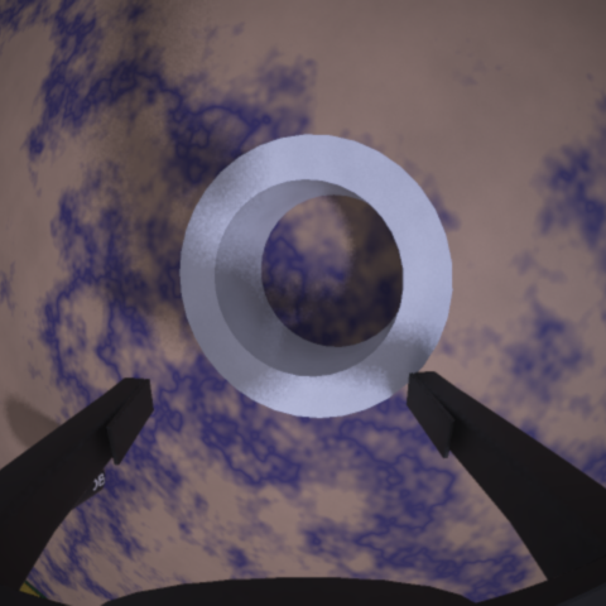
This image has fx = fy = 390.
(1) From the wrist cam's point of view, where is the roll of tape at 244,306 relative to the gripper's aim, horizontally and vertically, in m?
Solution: 0.016 left and 0.022 up
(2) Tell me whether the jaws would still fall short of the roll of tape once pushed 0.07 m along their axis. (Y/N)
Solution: N
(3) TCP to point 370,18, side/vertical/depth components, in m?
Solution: 0.048 right, 0.172 up and 0.060 forward
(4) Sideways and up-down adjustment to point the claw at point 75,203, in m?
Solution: 0.146 left and 0.080 up
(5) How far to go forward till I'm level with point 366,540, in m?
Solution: 0.045
